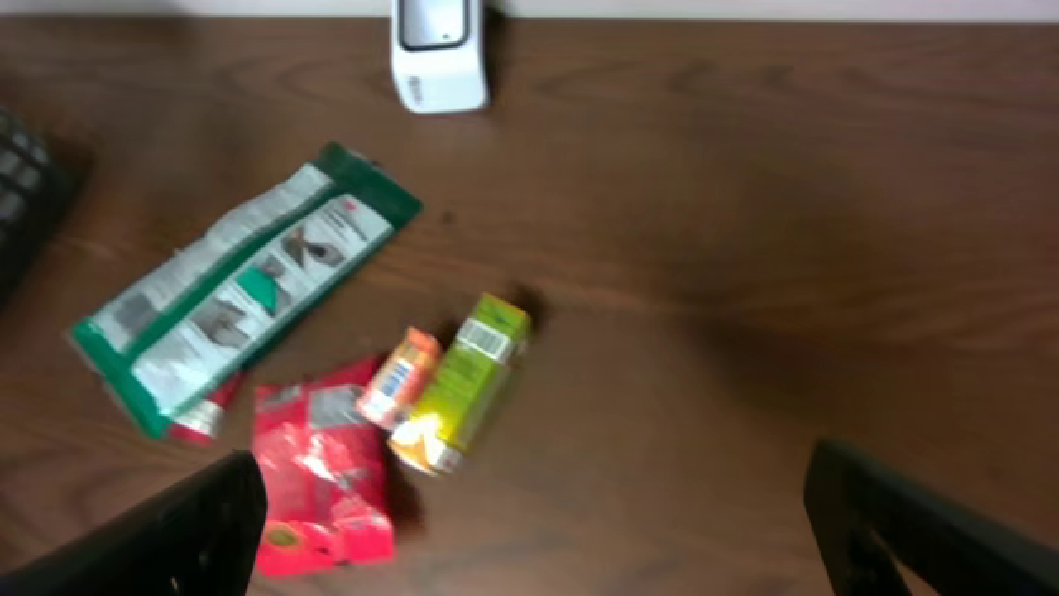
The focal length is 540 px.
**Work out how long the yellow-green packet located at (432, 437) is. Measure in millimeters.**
About 130 millimeters.

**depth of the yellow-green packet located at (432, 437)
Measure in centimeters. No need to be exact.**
About 36 centimeters.

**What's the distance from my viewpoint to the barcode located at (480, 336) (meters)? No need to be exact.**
About 0.39 meters.

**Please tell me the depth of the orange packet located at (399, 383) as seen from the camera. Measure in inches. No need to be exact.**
About 15 inches.

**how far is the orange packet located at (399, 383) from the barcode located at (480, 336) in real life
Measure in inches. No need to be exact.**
About 3 inches.

